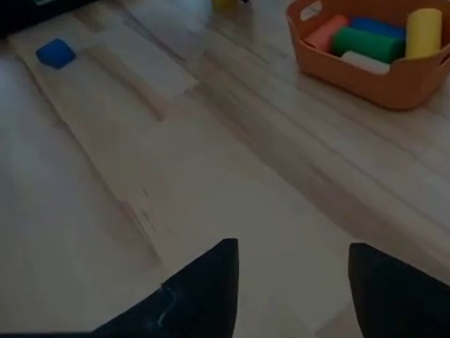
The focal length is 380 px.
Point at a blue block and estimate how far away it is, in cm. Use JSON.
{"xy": [55, 54], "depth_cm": 45.5}
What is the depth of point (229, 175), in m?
0.312
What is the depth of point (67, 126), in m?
0.381
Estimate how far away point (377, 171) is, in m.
0.296
